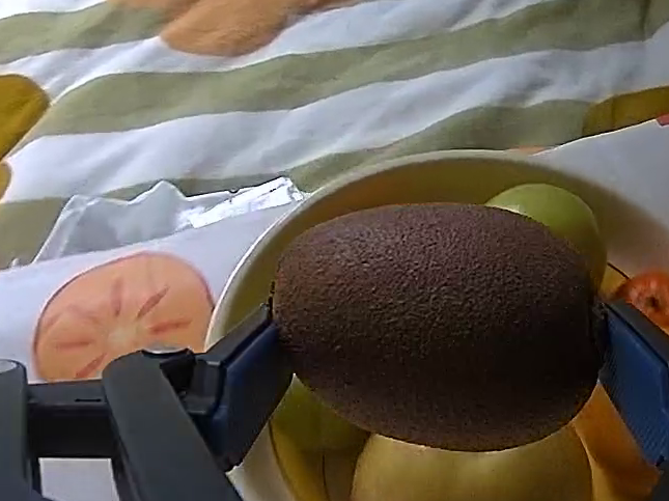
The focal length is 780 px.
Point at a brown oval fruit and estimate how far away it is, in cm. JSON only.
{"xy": [439, 324], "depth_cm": 12.7}
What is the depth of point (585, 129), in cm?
64.8
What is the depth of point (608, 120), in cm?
65.6
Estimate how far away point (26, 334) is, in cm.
28.2
